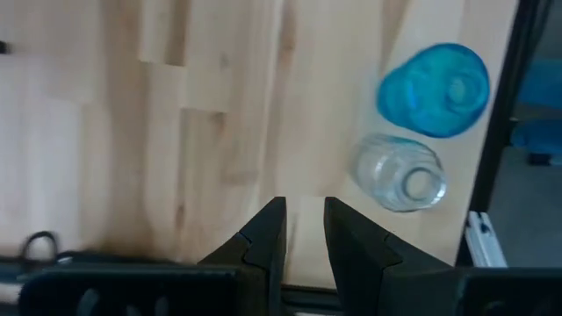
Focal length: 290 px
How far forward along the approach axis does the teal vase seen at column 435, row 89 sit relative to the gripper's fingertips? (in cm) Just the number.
11.4
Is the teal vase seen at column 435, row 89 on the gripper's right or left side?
right
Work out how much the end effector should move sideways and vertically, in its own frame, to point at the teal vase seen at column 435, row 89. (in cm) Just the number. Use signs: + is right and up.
[10.0, 3.4]
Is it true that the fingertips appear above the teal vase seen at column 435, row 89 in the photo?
no
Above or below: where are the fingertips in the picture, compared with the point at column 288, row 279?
above
